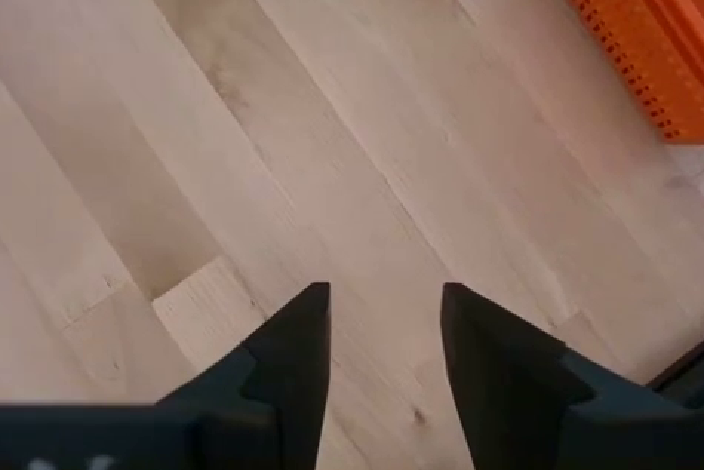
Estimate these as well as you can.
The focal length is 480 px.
how far from the orange basket at [700, 33] are the gripper tips right now
[A] 193 millimeters
[B] 375 millimeters
[C] 51 millimeters
[D] 99 millimeters
Answer:
[A] 193 millimeters
